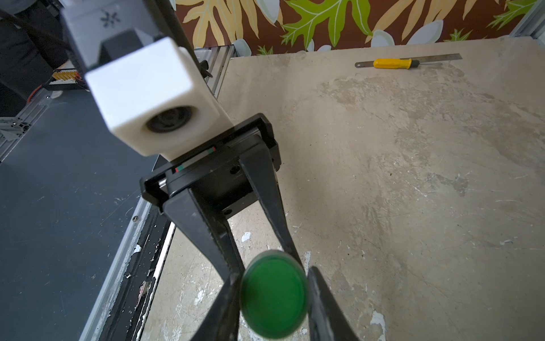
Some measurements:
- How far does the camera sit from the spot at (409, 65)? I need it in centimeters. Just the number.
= 42
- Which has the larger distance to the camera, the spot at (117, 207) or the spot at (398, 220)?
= spot at (117, 207)
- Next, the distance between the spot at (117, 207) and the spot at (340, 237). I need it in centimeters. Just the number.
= 41
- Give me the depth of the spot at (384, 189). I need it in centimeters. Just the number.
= 31
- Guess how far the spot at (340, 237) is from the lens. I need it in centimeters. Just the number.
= 29
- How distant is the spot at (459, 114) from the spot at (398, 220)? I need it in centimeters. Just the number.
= 24
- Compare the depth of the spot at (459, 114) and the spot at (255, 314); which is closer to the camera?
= spot at (255, 314)
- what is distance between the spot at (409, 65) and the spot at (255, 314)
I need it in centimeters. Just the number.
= 53
